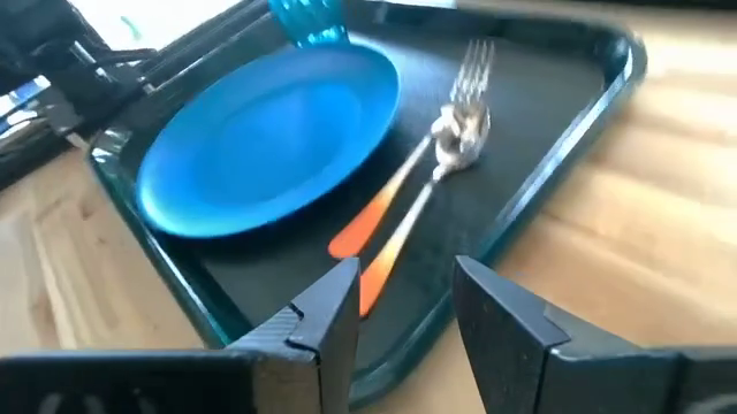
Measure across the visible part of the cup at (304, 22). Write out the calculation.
True size ≈ 6.9 cm
Opposite edges: (281, 22), (343, 22)
Size in the image = 343 − 281 = 62 px
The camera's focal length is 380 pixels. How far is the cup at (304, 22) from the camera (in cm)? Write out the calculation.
Distance = focal length × true size / size in the image = 380 × 6.9 / 62 = 42.3 cm
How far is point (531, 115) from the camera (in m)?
0.272
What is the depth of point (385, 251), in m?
0.231
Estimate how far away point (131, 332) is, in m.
0.248
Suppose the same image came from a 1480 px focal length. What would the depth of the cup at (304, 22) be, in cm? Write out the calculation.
Distance = focal length × true size / size in the image = 1480 × 6.9 / 62 = 164.7 cm
